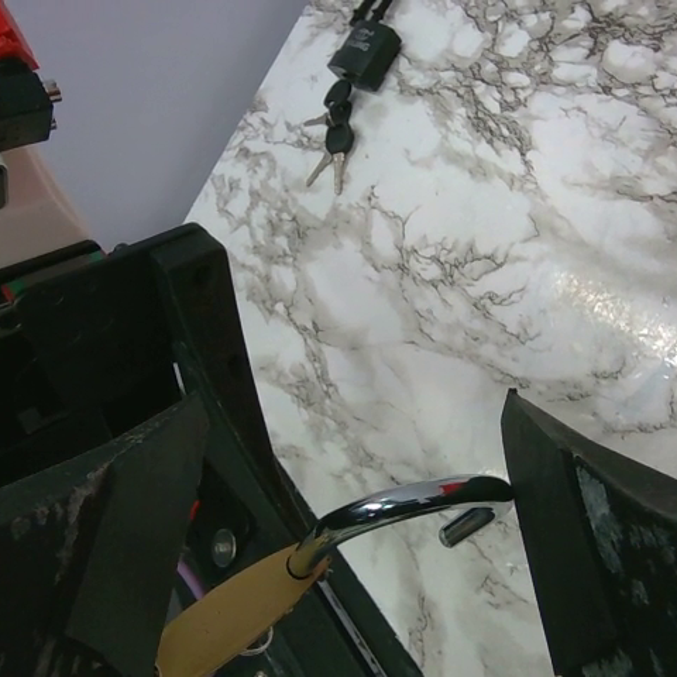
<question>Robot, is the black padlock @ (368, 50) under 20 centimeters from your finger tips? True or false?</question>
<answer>False</answer>
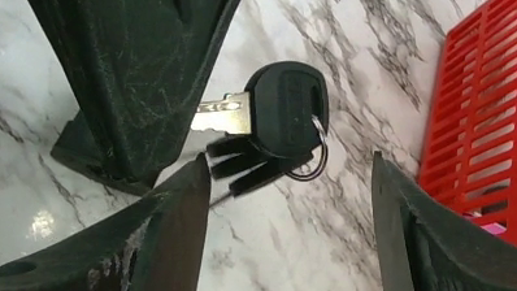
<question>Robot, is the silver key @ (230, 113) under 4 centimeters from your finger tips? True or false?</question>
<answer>True</answer>
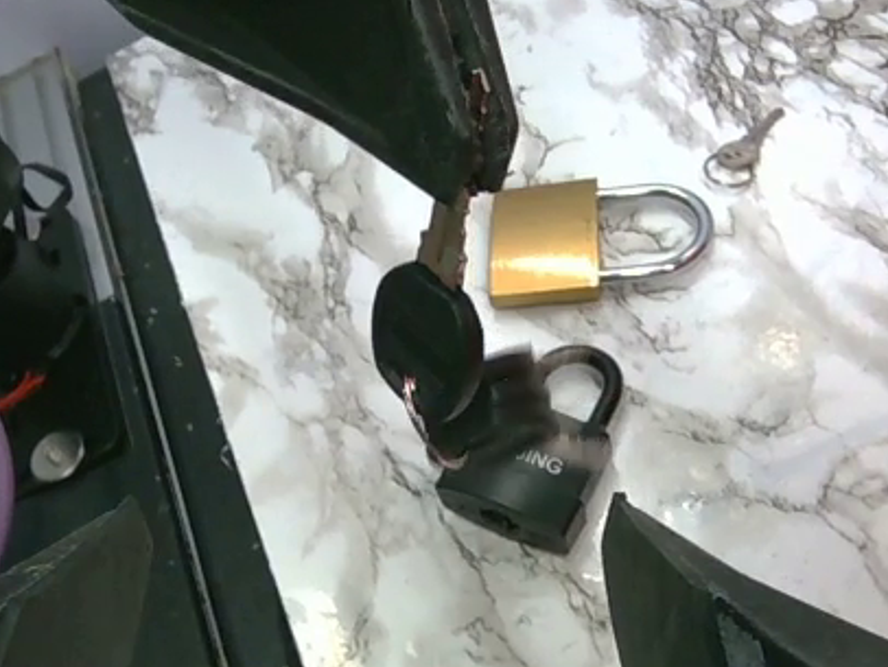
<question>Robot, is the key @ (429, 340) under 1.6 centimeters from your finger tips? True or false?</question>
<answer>False</answer>
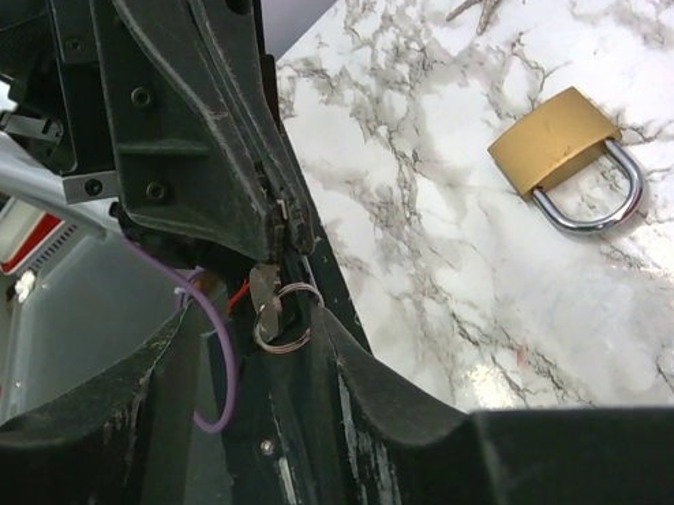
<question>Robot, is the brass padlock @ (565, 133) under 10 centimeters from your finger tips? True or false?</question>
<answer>False</answer>
